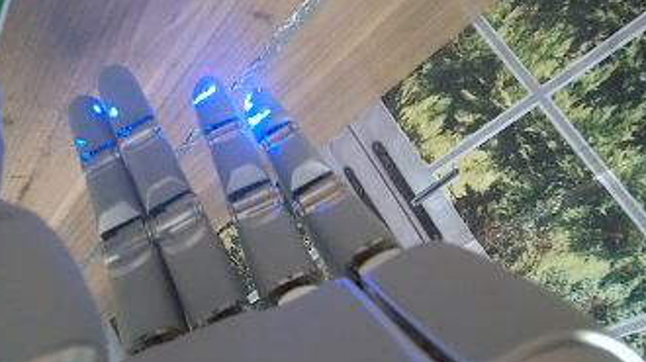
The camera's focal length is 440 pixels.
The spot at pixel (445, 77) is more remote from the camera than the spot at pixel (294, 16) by 233 millimeters.
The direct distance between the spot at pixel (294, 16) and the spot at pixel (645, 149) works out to 326 millimeters.
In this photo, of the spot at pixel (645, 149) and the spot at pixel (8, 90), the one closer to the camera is the spot at pixel (8, 90).
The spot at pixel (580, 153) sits 459 millimeters from the camera.
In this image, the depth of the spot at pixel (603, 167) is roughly 451 millimeters.
